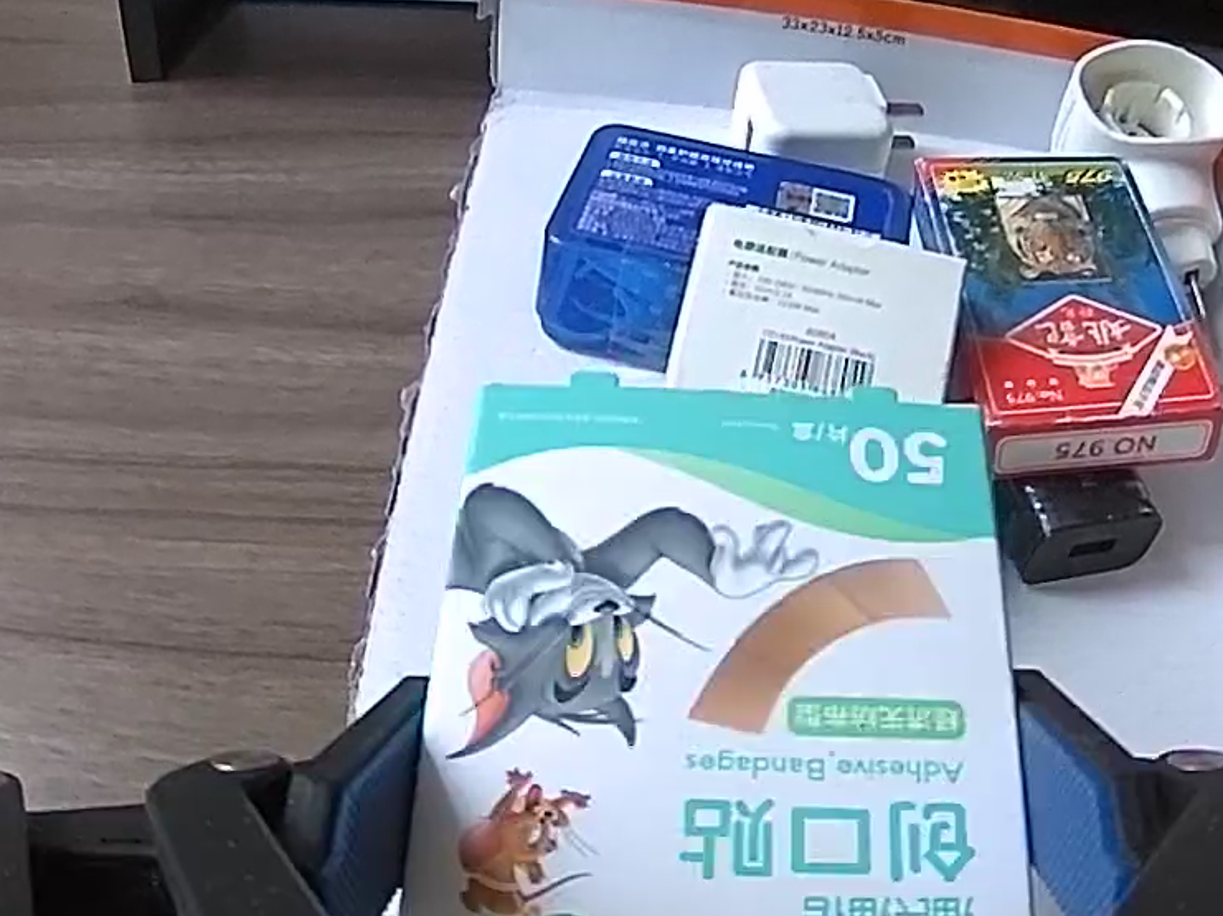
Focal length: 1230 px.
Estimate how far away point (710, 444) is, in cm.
15.6
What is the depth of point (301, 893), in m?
0.080
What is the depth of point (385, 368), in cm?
30.9
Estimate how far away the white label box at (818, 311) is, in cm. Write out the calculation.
Real size ≈ 5.9 cm
Opposite edges: (685, 292), (954, 331)
Apparent size = sqrt((954 - 685)^2 + (331 - 292)^2) = 272 px
Depth = focal length * real size / apparent size = 1230 * 5.9 / 272 = 26.7 cm
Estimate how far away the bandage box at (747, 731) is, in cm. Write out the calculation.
Real size ≈ 6.7 cm
Opposite edges: (425, 728), (1016, 734)
Apparent size = sqrt((1016 - 425)^2 + (734 - 728)^2) = 591 px
Depth = focal length * real size / apparent size = 1230 * 6.7 / 591 = 13.9 cm
